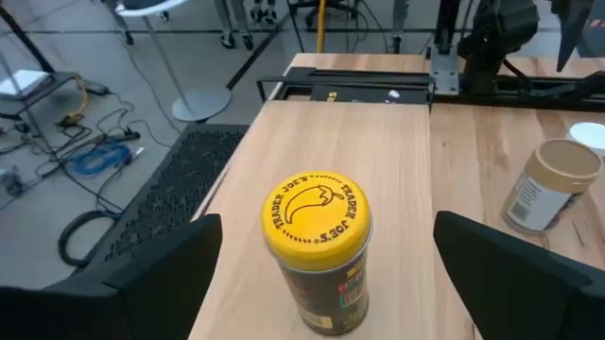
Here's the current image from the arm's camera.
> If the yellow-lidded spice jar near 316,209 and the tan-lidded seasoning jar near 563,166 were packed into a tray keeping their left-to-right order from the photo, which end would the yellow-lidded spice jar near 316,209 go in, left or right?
left
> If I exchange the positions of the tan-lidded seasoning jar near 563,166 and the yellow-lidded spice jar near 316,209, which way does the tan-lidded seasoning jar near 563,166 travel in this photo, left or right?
left
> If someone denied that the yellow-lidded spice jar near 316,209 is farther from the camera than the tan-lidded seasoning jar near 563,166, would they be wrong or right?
right
